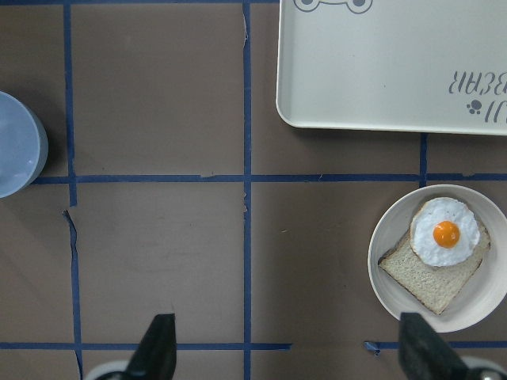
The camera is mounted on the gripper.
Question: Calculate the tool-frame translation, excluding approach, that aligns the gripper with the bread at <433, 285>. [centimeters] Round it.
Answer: Right 22 cm; down 11 cm

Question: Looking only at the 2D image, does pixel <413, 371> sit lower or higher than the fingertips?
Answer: Lower

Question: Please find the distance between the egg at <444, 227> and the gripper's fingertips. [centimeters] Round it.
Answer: 40 cm

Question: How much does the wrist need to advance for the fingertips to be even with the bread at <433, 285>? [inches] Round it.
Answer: 13 in

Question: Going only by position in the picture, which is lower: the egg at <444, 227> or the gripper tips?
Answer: The gripper tips

